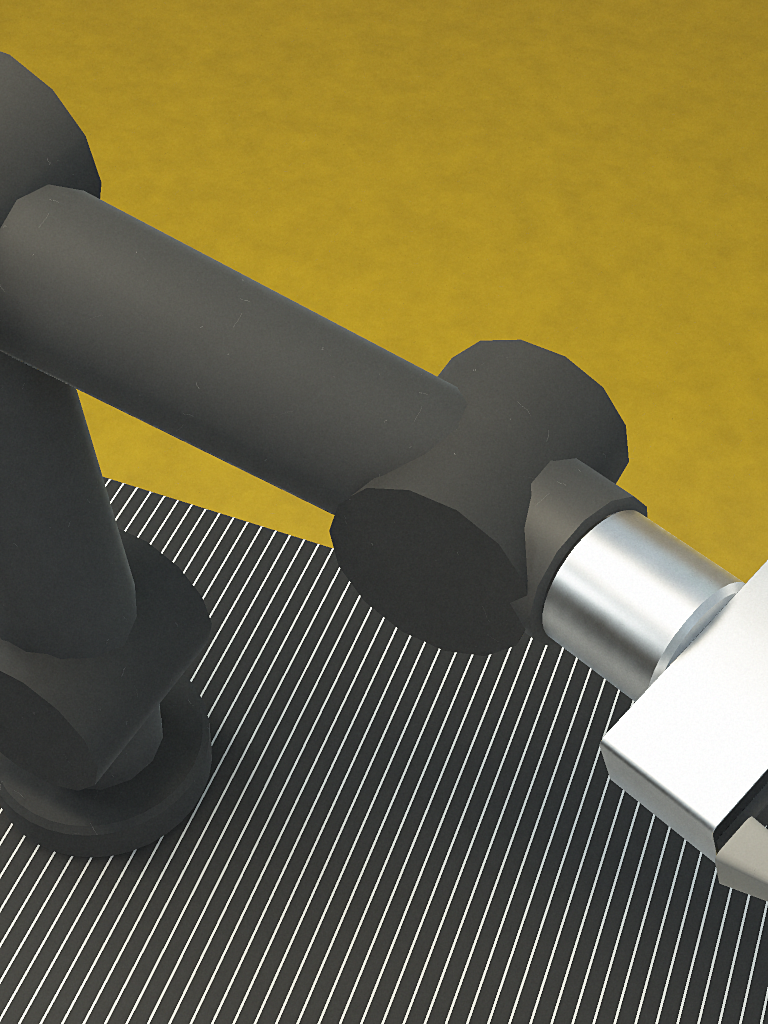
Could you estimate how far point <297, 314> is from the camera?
26.4 in
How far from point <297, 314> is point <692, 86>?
97.9 in
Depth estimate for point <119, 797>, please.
35.5 in
